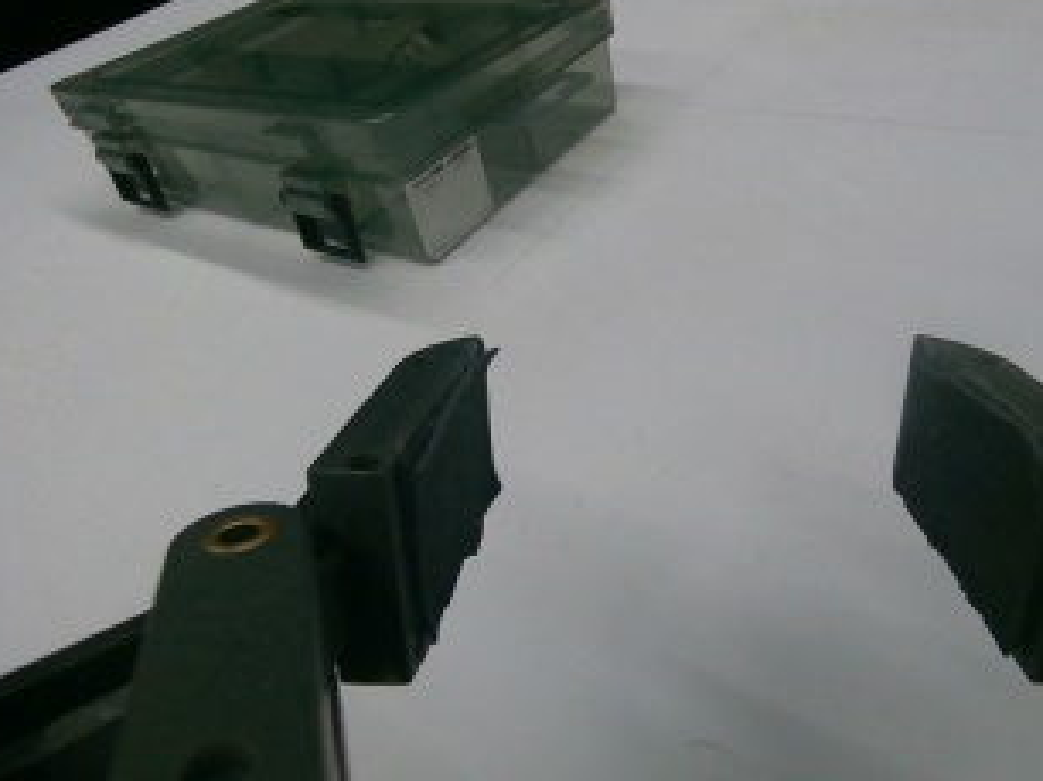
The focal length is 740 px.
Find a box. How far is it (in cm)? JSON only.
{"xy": [349, 107], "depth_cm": 22.7}
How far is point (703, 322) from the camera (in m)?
0.211
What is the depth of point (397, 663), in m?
0.074
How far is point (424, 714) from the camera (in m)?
0.140
